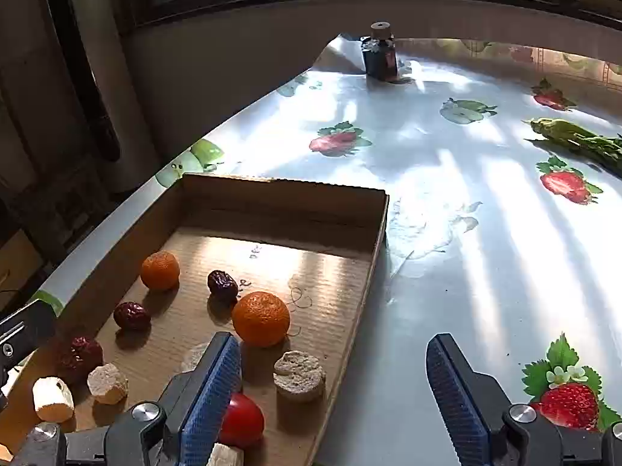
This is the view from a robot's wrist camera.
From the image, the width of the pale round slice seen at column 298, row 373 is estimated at 2.8 cm.
